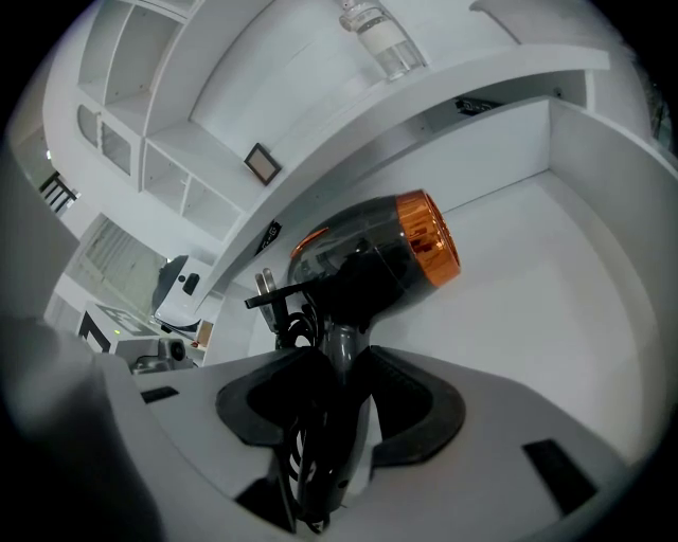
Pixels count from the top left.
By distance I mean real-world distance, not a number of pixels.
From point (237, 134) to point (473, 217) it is 83.4 cm.
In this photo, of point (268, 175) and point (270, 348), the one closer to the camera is point (270, 348).
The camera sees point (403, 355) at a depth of 8.8 cm.
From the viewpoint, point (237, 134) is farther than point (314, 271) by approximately 37.1 cm.
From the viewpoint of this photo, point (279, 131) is 48.4 cm away.
